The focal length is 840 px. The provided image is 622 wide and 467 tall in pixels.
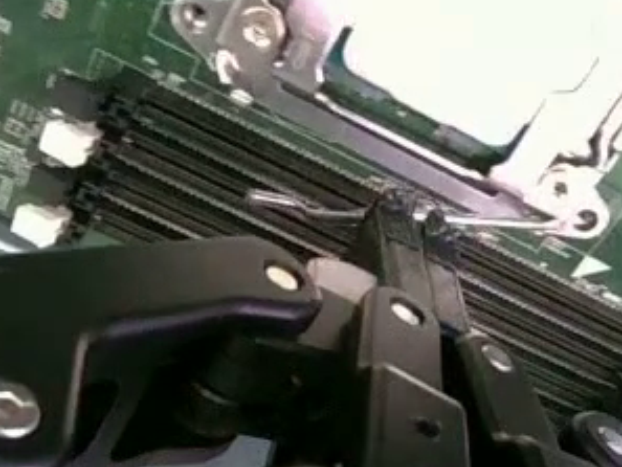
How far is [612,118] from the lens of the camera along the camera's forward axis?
16.8cm

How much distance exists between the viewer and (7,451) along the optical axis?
0.220 feet

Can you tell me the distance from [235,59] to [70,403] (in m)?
0.106

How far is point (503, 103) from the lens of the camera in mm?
166

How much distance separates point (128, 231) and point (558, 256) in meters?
0.098

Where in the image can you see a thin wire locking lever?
[300, 204]

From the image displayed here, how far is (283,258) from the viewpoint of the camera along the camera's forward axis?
0.116 metres

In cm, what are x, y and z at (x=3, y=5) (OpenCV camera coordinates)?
(-6.1, -4.5, 17.1)

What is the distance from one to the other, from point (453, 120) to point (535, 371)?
2.80 inches

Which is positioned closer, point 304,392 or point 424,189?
point 304,392

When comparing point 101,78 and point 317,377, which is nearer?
point 317,377

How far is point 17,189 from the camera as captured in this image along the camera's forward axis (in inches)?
7.46

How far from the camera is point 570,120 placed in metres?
0.168

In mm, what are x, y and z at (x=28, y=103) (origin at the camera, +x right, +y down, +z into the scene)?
(-59, -27, 180)

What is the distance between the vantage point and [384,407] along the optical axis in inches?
3.53

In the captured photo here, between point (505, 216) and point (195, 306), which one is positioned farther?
point (505, 216)

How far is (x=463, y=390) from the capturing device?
113mm

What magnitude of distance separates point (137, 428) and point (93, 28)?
3.83 inches
